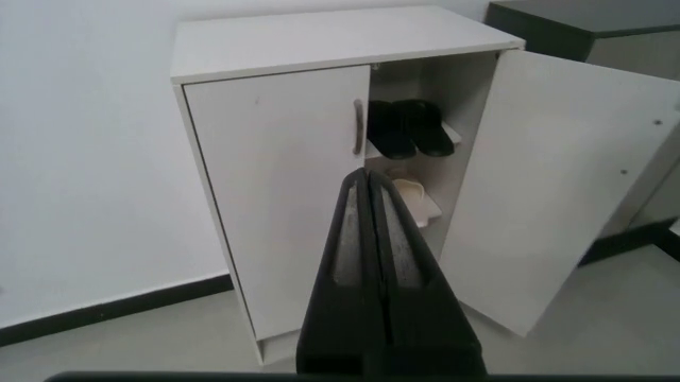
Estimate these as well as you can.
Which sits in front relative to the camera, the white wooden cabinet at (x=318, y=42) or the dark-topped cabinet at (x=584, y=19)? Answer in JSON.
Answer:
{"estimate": "white wooden cabinet"}
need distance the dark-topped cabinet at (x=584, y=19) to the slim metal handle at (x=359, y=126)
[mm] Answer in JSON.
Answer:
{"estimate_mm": 468}
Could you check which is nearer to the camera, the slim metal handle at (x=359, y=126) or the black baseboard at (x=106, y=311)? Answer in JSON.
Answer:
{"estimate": "slim metal handle"}
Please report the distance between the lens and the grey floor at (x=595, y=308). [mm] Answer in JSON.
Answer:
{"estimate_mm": 993}
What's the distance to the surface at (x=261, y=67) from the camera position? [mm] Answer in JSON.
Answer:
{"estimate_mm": 392}
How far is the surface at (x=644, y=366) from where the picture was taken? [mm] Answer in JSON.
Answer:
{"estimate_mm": 889}
